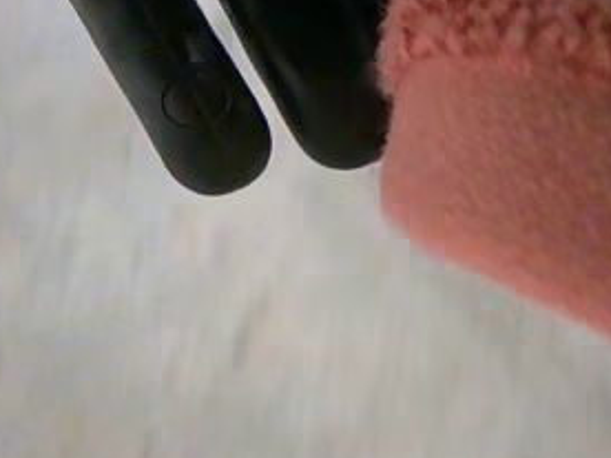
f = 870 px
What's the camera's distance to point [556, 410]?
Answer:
64.7cm
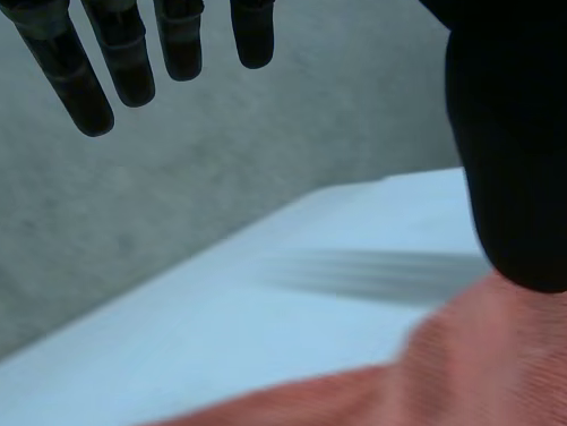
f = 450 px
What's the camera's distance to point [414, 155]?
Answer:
122.5cm
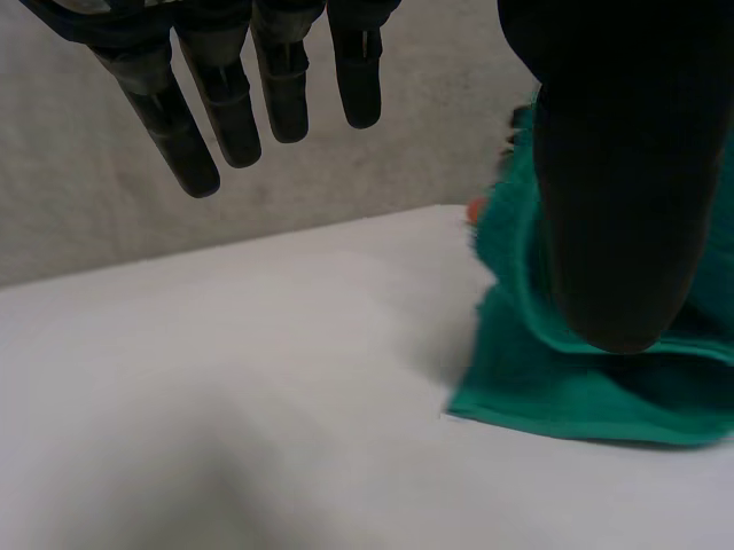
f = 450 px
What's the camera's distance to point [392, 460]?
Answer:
23.0cm
